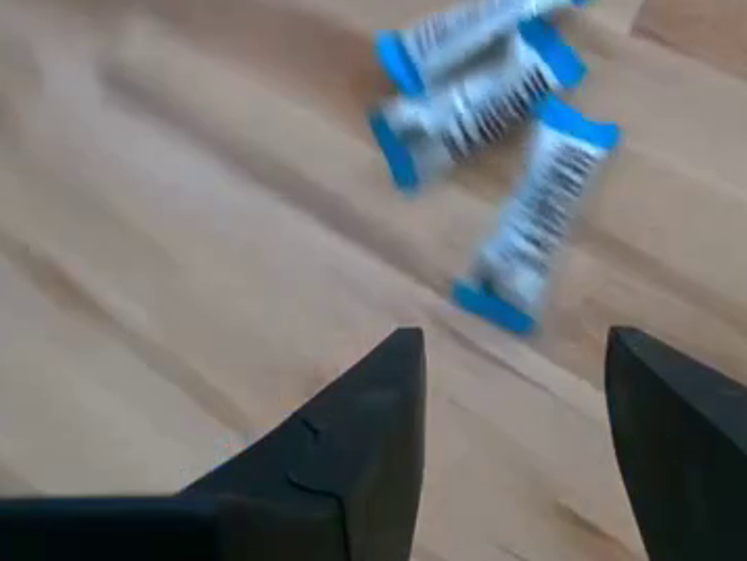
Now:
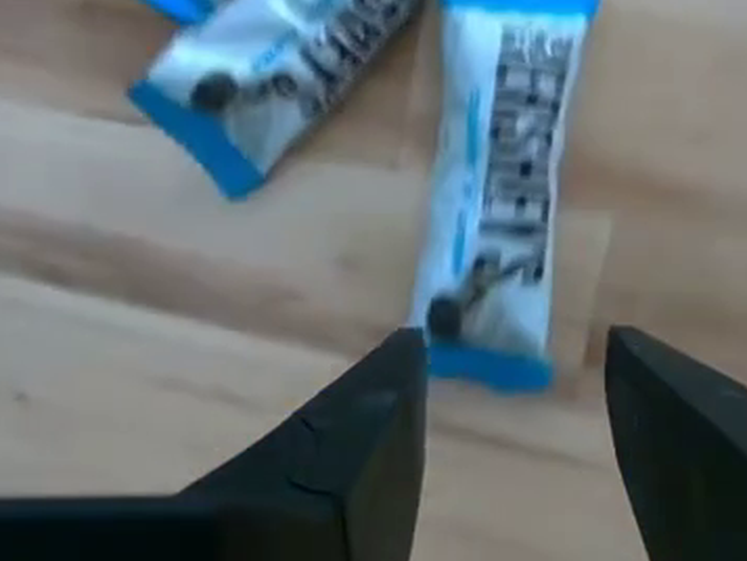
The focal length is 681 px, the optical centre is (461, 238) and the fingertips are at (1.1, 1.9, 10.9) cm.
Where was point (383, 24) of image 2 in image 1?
[506, 125]
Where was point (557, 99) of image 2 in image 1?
[579, 184]
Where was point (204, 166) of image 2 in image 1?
[391, 169]
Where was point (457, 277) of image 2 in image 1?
[500, 257]
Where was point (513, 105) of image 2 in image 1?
[557, 181]
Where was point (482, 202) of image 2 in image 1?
[526, 225]
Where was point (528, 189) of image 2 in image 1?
[552, 224]
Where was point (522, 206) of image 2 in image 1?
[545, 231]
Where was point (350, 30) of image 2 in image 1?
[488, 123]
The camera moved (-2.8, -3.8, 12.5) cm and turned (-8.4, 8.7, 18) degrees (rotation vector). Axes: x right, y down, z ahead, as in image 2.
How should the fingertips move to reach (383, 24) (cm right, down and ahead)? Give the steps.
In image 1: (506, 125)
Lens distortion: small
Corrected for the turn = (506, 125) rotated by (8.4, -8.7, -18) degrees = (349, 27)
Shift in x = 349 - 383 = -34 px
Pixels from centre = 349 - 461 = -112 px
Depth = (focal length * move right - pixels from centre * move ahead) / shift = (681 * (-2.8) - (-112) * 12.5) / (-34) = (-1906.8 - (-1400)) / (-34) = -506.8 / (-34) = 14.9 cm
Right of the camera = (x - centre x) * depth / focal length = (383 - 461) * 14.9 / 681 = -1.7 cm
Down from the camera = (y - centre y) * depth / focal length = (24 - 238) * 14.9 / 681 = -4.7 cm
From the fingertips = (right, down, depth) - fingertips = (-1.7, -4.7, 14.9) - (1.1, 1.9, 10.9) = (-2.8, -6.6, 4.0) cm
Between the fingers? no
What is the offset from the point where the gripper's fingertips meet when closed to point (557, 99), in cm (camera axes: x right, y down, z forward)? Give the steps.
In image 1: (579, 184)
Lens distortion: small
Corrected for the turn = (579, 184) rotated by (8.4, -8.7, -18) degrees = (439, 66)
Shift in x = 439 - 557 = -118 px
Pixels from centre = 439 - 461 = -22 px
Depth = (focal length * move right - pixels from centre * move ahead) / shift = (681 * (-2.8) - (-22) * 12.5) / (-118) = (-1906.8 - (-275)) / (-118) = -1631.8 / (-118) = 13.8 cm
Right of the camera = (x - centre x) * depth / focal length = (557 - 461) * 13.8 / 681 = 1.9 cm
Down from the camera = (y - centre y) * depth / focal length = (99 - 238) * 13.8 / 681 = -2.8 cm
From the fingertips = (right, down, depth) - fingertips = (1.9, -2.8, 13.8) - (1.1, 1.9, 10.9) = (0.8, -4.7, 2.9) cm
Between the fingers? no
